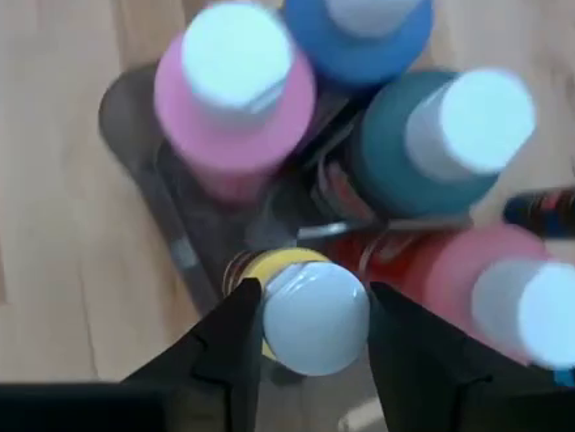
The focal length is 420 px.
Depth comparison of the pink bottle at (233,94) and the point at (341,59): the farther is the point at (341,59).
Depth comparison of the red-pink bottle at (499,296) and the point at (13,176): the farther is the point at (13,176).
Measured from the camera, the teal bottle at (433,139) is 114 mm away.
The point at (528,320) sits 108 mm from the camera.
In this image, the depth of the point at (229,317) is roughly 81 mm.
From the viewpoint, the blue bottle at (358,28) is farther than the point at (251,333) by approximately 47 mm.
